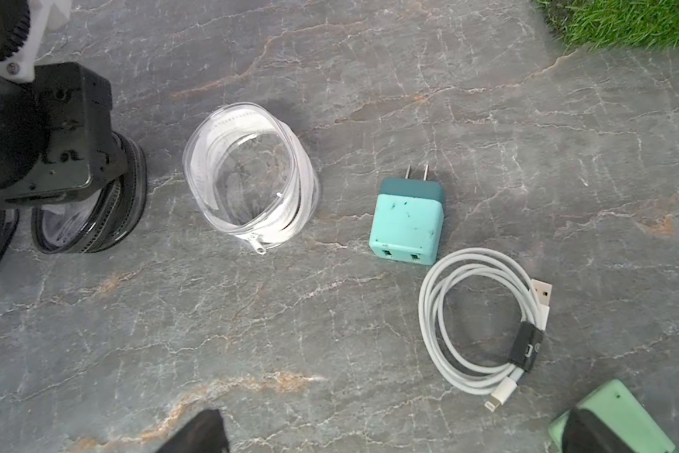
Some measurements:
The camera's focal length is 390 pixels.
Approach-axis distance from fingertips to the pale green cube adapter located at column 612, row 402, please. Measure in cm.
Roughly 6.6 centimetres.
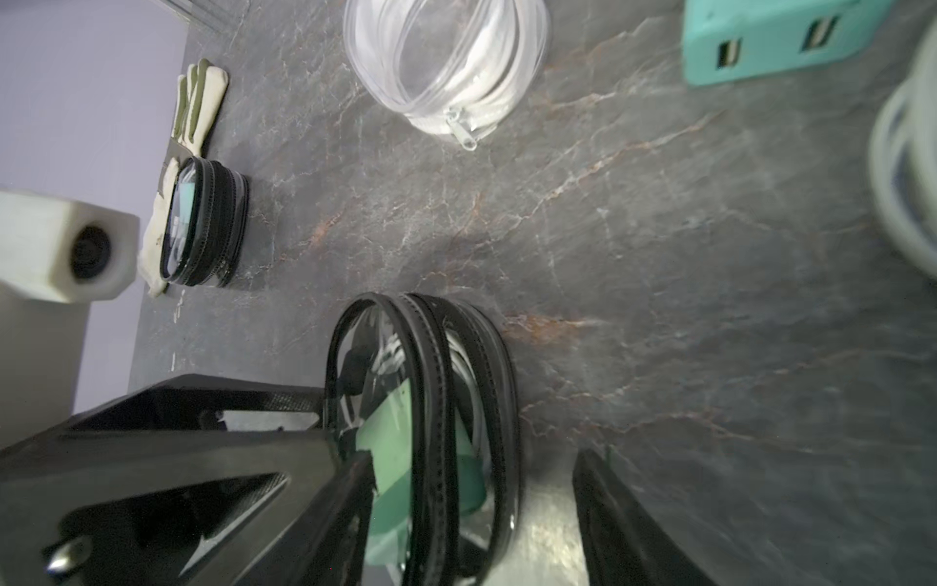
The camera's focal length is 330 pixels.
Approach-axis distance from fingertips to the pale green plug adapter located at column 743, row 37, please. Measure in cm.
Roughly 4.4 centimetres.
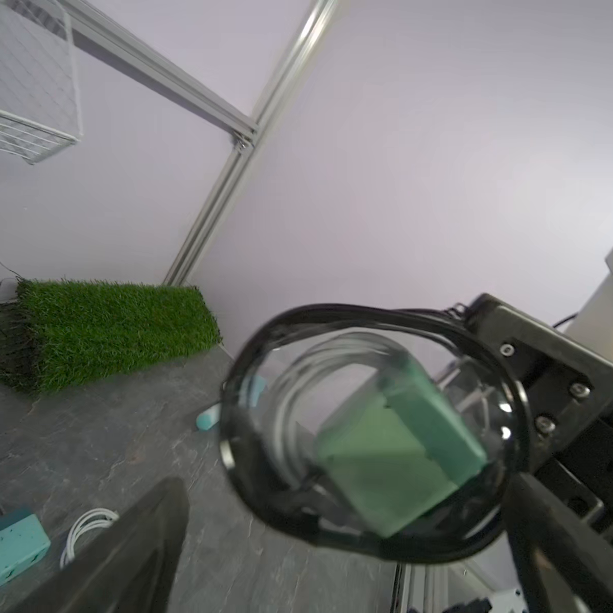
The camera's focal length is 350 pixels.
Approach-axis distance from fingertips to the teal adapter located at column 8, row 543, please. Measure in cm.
Roughly 11.5 centimetres.
